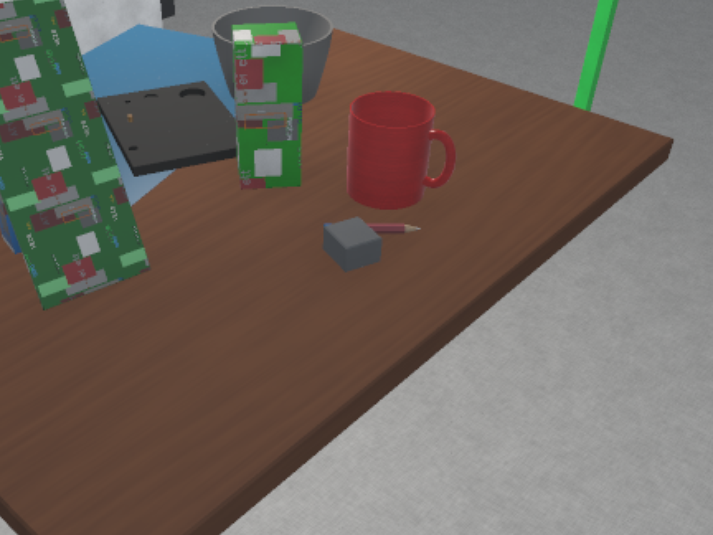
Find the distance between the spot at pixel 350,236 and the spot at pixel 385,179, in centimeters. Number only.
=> 10
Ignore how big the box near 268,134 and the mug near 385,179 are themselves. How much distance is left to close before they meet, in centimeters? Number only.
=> 5
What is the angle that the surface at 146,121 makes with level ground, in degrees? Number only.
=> 0
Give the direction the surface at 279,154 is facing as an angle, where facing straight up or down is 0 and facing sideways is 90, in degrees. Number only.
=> 90
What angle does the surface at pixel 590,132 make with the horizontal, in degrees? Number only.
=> 0
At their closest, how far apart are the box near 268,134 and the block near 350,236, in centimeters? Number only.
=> 11
